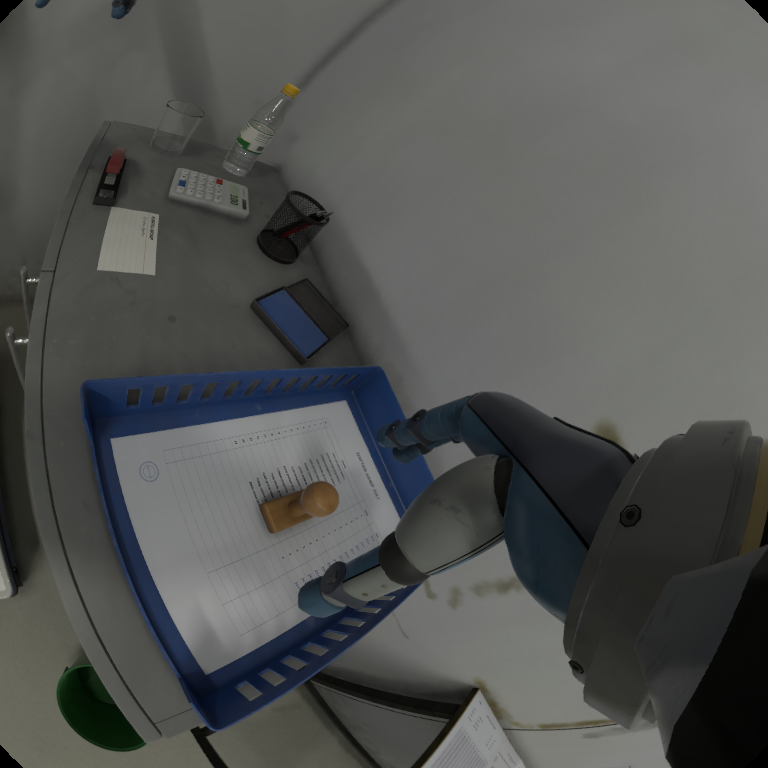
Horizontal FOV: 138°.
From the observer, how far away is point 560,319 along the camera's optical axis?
32.2cm

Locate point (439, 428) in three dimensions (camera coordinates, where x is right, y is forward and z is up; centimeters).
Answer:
(2.4, 13.5, -1.9)

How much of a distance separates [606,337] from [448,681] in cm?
67.7

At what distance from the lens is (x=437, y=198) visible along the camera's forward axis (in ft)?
1.319

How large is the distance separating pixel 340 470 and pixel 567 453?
329 mm

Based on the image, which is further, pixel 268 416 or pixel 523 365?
pixel 523 365

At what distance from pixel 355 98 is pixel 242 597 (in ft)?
2.739

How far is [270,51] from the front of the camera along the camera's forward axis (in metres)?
0.446

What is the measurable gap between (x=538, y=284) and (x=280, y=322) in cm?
32.7

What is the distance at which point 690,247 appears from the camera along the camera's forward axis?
0.212 m

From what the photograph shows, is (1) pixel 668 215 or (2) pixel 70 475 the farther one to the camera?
(1) pixel 668 215

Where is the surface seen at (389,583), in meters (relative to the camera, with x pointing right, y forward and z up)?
(0.002, 0.085, -0.062)

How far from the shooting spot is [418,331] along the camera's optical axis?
1.443ft

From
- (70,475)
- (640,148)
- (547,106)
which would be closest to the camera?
(70,475)

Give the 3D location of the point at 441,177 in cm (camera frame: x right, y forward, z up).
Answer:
(8.5, 39.4, 30.4)

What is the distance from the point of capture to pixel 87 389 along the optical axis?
15.6 cm

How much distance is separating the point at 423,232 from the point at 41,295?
0.488m

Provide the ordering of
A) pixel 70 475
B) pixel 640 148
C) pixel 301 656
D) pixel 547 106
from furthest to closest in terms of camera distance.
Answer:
pixel 547 106, pixel 640 148, pixel 301 656, pixel 70 475

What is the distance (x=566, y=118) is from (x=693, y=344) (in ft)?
1.078

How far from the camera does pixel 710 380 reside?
8.42 inches

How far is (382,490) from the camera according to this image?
0.396 metres

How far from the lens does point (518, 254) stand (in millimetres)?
344

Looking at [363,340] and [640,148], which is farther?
[363,340]
